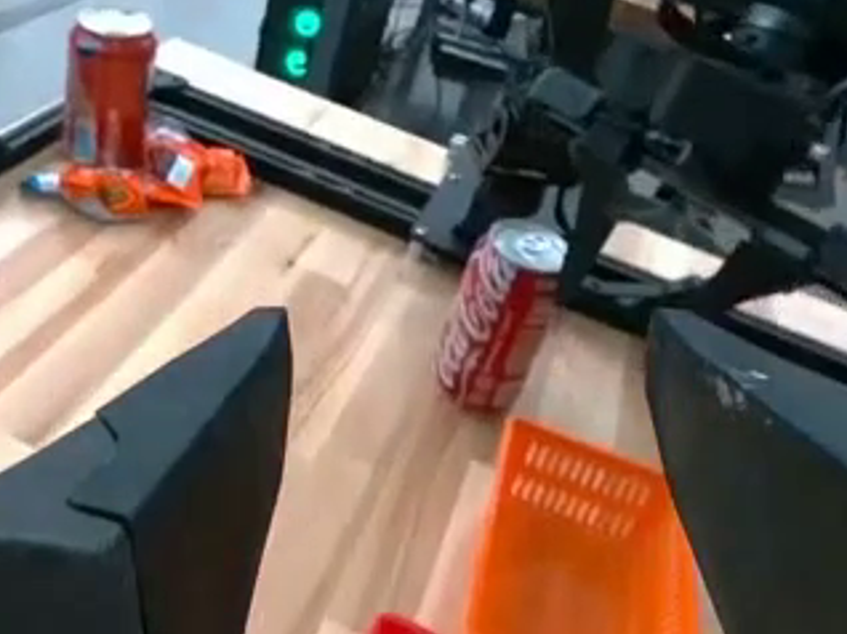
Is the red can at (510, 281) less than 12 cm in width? yes
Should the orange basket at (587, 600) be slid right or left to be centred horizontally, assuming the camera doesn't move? left
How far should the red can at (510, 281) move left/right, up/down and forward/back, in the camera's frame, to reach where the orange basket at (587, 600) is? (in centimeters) right 3.8 cm, then down 17.7 cm, then back 4.8 cm
